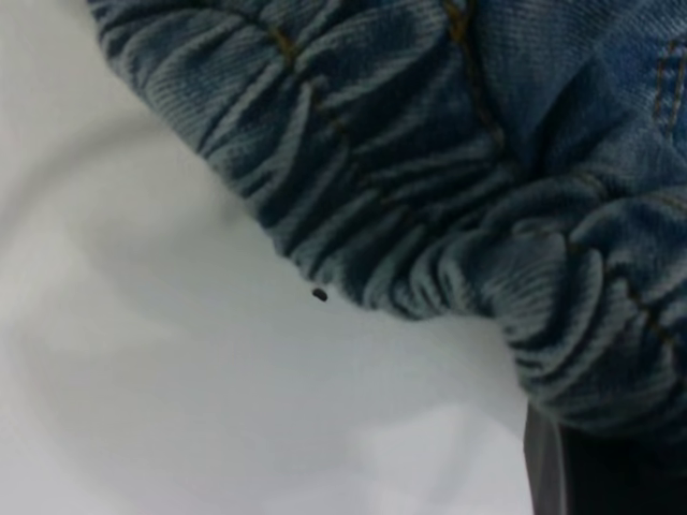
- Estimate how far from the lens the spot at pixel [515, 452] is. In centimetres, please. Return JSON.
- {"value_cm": 16.0}
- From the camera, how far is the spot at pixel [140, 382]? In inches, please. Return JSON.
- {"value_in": 5.7}
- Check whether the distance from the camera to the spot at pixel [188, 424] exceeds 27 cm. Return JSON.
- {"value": false}
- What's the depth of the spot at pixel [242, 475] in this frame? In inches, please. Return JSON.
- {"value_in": 6.0}
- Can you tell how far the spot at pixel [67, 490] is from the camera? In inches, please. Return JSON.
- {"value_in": 5.8}
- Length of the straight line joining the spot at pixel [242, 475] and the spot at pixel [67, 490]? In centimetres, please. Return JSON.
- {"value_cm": 3.8}
